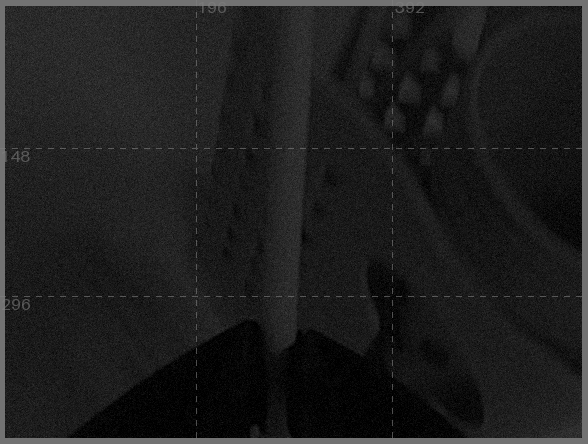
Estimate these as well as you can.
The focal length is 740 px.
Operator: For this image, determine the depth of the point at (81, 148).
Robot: Roughly 33.7 centimetres
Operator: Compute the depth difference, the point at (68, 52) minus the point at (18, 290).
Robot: Roughly 5.9 centimetres
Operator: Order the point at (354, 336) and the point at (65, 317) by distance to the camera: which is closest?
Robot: The point at (354, 336)
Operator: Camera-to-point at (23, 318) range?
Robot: Roughly 29.5 centimetres
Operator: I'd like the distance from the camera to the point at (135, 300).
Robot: Roughly 30.8 centimetres
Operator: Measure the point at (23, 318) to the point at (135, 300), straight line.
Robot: Roughly 4.3 centimetres
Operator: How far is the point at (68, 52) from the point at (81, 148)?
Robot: Roughly 5.4 centimetres
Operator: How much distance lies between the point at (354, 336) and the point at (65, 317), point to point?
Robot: Roughly 12.9 centimetres
